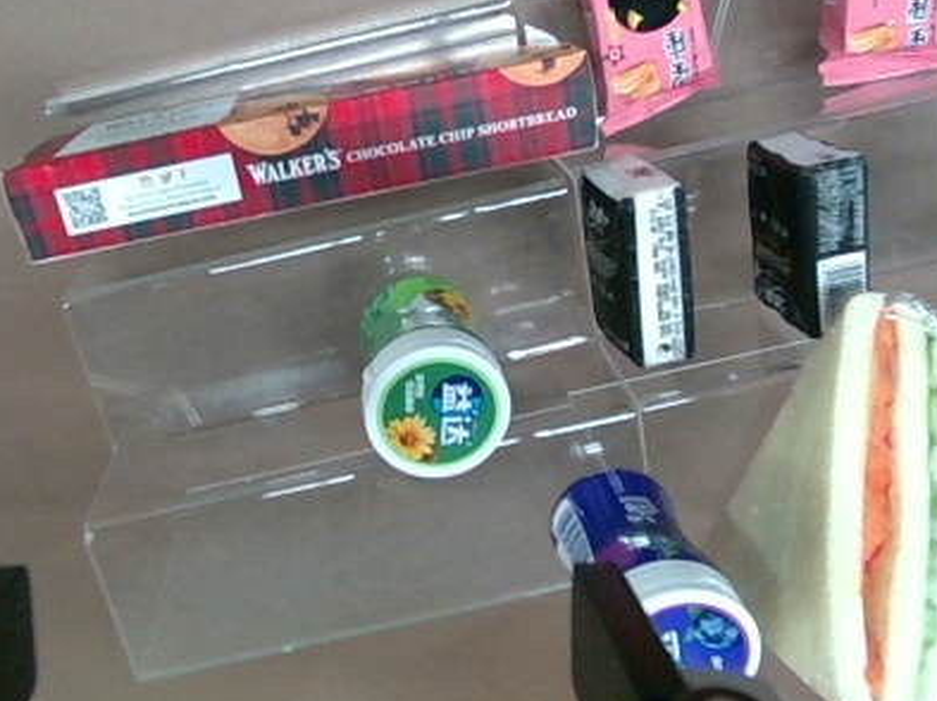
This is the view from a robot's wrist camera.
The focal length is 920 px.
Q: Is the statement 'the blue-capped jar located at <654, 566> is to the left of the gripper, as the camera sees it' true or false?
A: false
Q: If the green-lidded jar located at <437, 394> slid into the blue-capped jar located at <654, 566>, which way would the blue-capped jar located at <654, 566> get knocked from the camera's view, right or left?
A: right
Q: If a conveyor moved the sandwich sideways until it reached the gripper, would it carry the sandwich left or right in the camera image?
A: left
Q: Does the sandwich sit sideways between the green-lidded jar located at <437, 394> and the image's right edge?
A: yes
